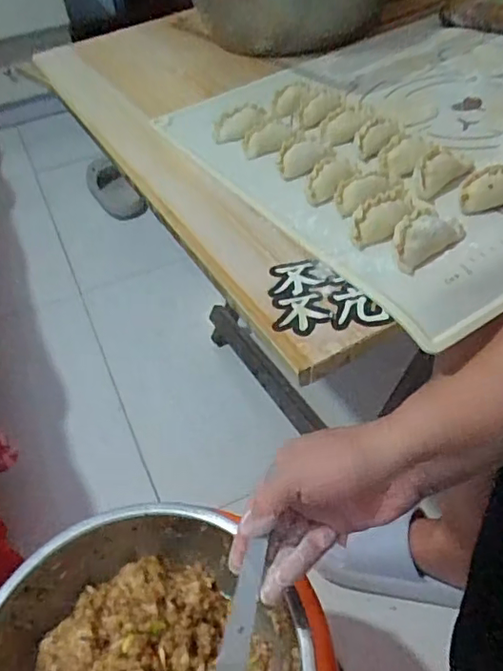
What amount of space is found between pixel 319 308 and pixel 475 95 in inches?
12.63

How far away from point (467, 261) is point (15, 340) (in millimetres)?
1116

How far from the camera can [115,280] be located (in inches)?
50.10

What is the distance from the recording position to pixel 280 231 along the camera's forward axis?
1.435 ft

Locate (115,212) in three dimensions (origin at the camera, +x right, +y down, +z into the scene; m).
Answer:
(-0.355, -0.323, 1.510)

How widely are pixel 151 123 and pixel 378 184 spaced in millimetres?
272

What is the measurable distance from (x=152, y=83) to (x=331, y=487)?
1.932ft

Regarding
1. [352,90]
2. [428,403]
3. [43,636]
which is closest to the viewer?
[428,403]

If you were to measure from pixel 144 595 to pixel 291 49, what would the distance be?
61.8 cm

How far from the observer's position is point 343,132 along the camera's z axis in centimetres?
50.9

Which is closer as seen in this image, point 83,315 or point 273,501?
point 273,501

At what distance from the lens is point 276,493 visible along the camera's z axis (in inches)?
13.92

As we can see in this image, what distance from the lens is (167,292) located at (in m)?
1.266

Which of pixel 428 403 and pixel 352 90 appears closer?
pixel 428 403

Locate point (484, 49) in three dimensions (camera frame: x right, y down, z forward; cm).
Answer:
(25.4, -31.2, 62.4)

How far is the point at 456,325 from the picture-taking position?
0.357m

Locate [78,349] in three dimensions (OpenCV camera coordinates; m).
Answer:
(-0.386, 0.031, 1.295)

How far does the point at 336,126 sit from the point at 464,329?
0.240 metres

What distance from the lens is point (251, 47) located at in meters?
0.724

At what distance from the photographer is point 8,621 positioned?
0.428m

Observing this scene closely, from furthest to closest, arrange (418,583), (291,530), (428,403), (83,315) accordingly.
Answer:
1. (83,315)
2. (418,583)
3. (291,530)
4. (428,403)

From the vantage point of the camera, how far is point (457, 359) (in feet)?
1.220

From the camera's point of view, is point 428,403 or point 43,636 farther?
point 43,636
